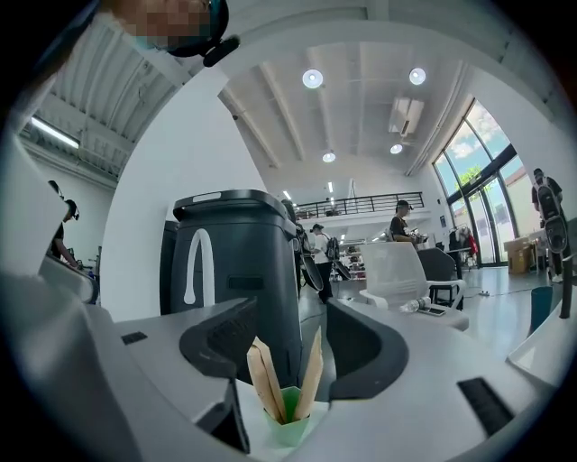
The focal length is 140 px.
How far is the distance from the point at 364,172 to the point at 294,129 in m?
3.333

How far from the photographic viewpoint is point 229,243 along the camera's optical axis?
464mm

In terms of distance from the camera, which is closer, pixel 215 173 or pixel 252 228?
pixel 252 228

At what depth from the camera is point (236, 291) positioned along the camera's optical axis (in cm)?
42.2

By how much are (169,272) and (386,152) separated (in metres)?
6.907

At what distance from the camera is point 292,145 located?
5.017 meters

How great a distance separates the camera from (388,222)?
438.7cm

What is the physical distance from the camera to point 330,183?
18.417 ft

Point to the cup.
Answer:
(289, 426)

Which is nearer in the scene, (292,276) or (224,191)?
(224,191)

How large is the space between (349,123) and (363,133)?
0.693 metres

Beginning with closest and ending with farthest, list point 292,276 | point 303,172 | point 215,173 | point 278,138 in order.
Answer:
point 292,276, point 215,173, point 278,138, point 303,172

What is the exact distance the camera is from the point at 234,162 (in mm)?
2114

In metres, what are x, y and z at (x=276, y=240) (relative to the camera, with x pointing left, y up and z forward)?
(0.055, -0.033, 0.506)

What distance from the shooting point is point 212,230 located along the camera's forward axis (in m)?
0.482

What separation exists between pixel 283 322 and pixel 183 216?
0.625 m

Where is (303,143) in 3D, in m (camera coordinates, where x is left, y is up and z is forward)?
(-0.501, 3.566, 4.907)

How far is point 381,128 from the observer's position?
11.808 ft
